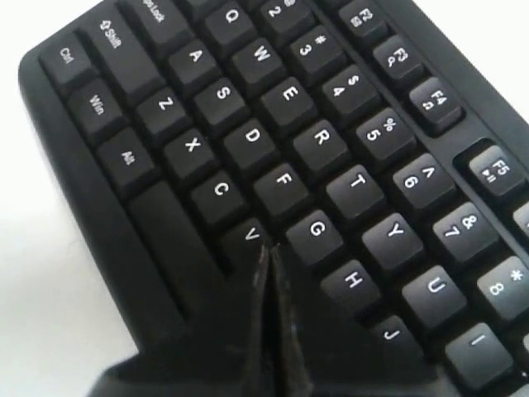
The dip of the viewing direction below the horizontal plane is 78 degrees.
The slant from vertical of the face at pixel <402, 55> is 88 degrees.
